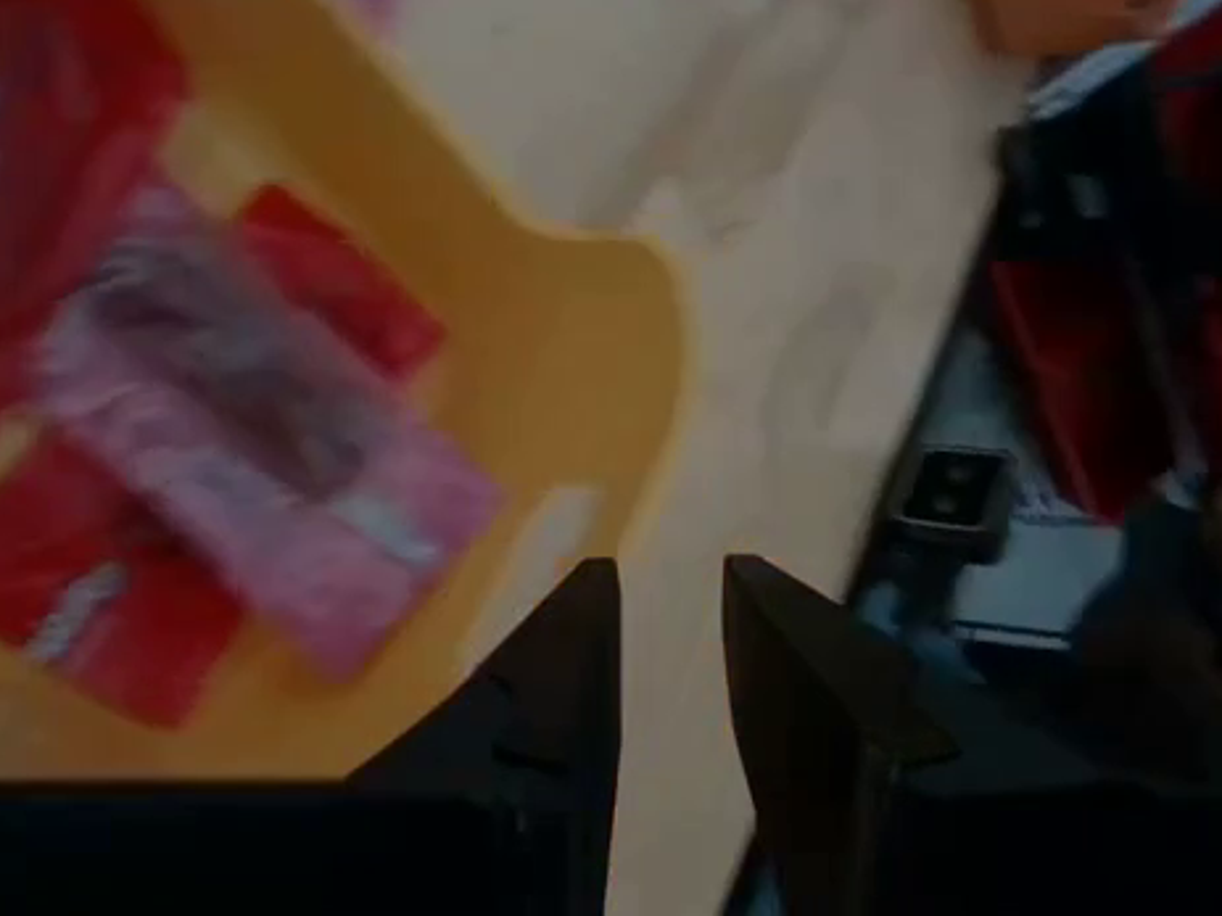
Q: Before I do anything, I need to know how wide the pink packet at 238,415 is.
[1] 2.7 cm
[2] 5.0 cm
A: 2
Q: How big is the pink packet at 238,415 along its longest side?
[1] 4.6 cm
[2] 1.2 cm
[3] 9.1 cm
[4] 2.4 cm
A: 3
